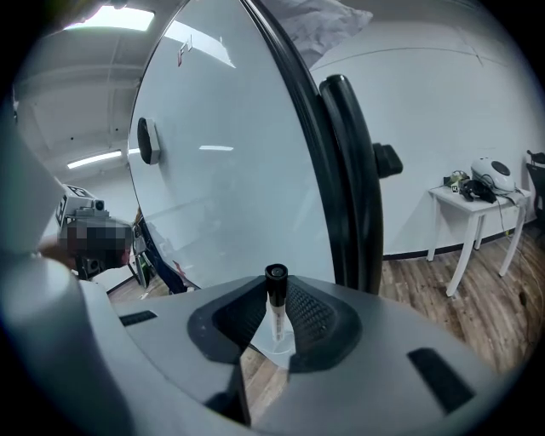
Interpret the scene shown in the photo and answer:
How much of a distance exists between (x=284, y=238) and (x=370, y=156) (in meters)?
0.101

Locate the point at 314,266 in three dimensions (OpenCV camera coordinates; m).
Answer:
(0.041, 0.053, 0.125)

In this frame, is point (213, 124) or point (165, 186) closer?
point (213, 124)

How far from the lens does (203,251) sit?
246 millimetres

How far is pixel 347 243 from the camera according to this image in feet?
0.309

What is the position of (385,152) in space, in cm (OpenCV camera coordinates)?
(6.9, -3.9, 6.1)

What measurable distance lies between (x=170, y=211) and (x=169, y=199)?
3.9 cm

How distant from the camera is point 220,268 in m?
0.231

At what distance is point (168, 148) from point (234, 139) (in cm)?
19.2

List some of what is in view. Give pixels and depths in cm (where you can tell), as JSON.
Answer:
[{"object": "small white round cup", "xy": [279, 347]}, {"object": "marker", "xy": [276, 297], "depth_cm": 10.1}]

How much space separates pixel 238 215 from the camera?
15.4 centimetres

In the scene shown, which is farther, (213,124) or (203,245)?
(203,245)

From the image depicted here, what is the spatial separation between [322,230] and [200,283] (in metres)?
0.437

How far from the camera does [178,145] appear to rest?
0.172 metres

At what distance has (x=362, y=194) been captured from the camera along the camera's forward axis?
72 millimetres

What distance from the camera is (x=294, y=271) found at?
0.141 metres

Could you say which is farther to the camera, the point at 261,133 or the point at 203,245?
the point at 203,245

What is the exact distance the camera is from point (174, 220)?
0.933ft
